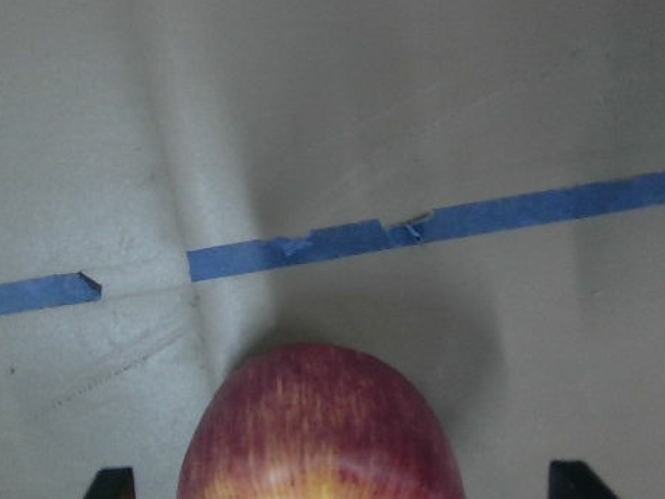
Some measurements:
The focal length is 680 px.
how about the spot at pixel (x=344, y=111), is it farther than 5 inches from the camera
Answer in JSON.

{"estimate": true}

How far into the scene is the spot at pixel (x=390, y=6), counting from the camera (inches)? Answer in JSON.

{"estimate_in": 7.3}

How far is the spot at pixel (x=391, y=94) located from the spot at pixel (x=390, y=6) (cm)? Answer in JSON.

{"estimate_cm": 2.3}

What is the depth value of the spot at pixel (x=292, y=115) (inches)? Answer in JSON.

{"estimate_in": 7.6}

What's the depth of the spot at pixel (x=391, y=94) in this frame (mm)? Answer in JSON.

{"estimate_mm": 192}

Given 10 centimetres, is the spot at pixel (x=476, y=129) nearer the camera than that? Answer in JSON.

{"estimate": false}

